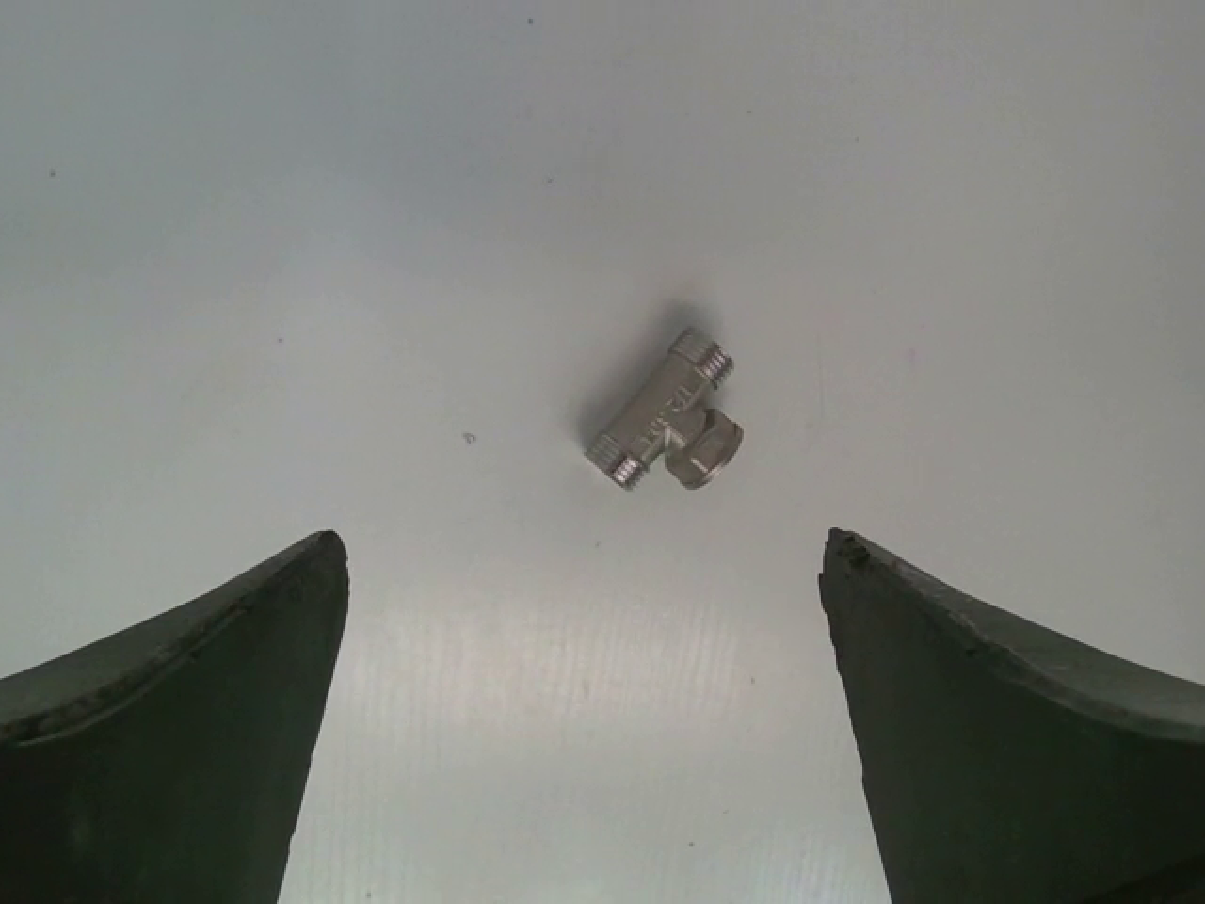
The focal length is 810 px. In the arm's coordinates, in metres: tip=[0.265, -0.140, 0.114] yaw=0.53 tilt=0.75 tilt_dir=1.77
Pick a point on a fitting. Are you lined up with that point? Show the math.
Fitting: at (667, 411)
Where the gripper would land if it went straight down: (487, 455)
Offset right in the picture: about 0.052 m
Offset up in the picture: about 0.014 m
Picture right, in the arm's axes = (cos(yaw), sin(yaw)) = (cos(0.53), sin(0.53)) = (0.863, 0.506)
Picture up, in the arm's axes = (-sin(yaw), cos(yaw)) = (-0.506, 0.863)
Move = offset right * picture right + offset up * picture up = 0.052 * (0.863, 0.506) + 0.014 * (-0.506, 0.863) = (0.038, 0.038) m
Target = tip + move = (0.265, -0.140) + (0.038, 0.038) = (0.303, -0.102) m
Length of the move = sqrt(0.038^2 + 0.038^2) = 0.054 m
Lined up (within 0.02 m)? 0.054 >= 0.02, so no
